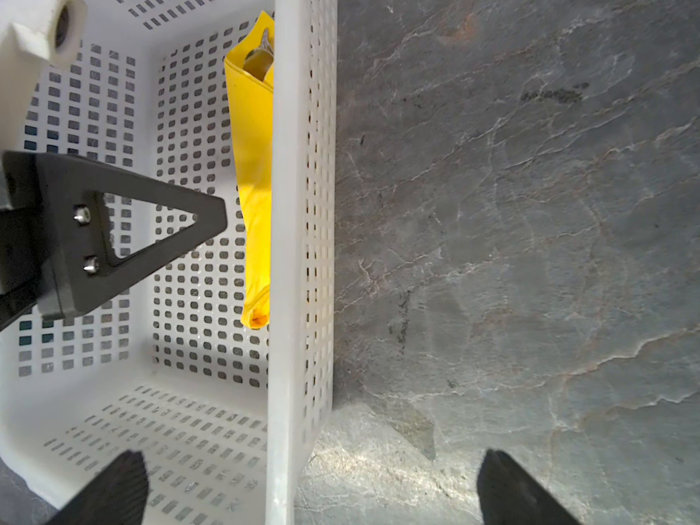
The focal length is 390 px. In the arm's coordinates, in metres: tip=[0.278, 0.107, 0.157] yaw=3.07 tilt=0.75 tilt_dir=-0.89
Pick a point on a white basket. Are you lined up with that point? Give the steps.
White basket: pixel (151, 377)
Going straight down, the gripper lands at: (447, 357)
Gap right in the picture ≈ -0.242 m
Gap up in the picture ≈ -0.038 m
Picture right, in the arm's axes = (cos(yaw), sin(yaw)) = (cos(3.07), sin(3.07)) = (-0.997, 0.072)
Picture up, in the arm's axes = (-sin(yaw), cos(yaw)) = (-0.072, -0.997)
Move = gap right * picture right + gap up * picture up = -0.242 * (-0.997, 0.072) + (-0.038) * (-0.072, -0.997) = (0.244, 0.020) m
New position = tip + move = (0.278, 0.107) + (0.244, 0.020) = (0.522, 0.127) m
Length of the move = sqrt(0.244^2 + 0.020^2) = 0.245 m
Lined up (within 0.02 m)? 0.245 >= 0.02, so no
